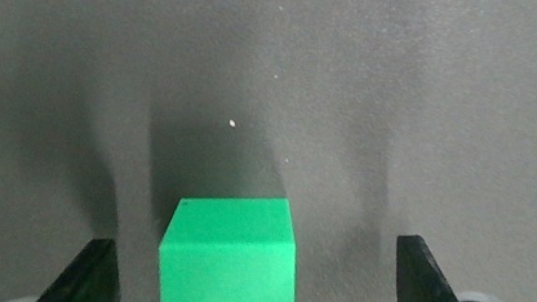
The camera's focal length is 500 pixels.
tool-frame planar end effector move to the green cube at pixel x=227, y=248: 0.5 cm left and 2.5 cm up
